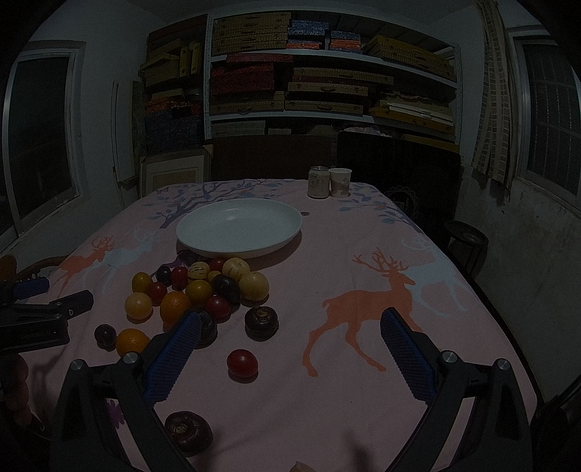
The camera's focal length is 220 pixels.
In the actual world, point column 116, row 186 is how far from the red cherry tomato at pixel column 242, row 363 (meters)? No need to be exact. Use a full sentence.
A straight line from point column 116, row 186 to the red cherry tomato at pixel column 242, row 363 would be 1.7 m long.
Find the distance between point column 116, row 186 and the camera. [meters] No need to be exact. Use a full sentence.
The z-distance from the camera to point column 116, row 186 is 1.2 m.
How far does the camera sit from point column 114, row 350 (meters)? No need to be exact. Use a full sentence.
Point column 114, row 350 appears at a camera distance of 0.2 m.
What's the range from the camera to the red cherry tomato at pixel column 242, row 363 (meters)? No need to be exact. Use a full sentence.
The distance between the lens and the red cherry tomato at pixel column 242, row 363 is 0.2 m.
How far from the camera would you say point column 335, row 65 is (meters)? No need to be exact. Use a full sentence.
Point column 335, row 65 has a depth from the camera of 1.2 m.
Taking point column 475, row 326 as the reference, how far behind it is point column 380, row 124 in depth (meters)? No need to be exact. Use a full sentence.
Point column 380, row 124 is farther from the camera than point column 475, row 326 by 1.1 m.
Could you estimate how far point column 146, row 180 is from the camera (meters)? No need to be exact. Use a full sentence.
The distance between the lens and point column 146, row 180 is 1.4 m.
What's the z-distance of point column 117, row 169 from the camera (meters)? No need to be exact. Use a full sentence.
The depth of point column 117, row 169 is 1.2 m.
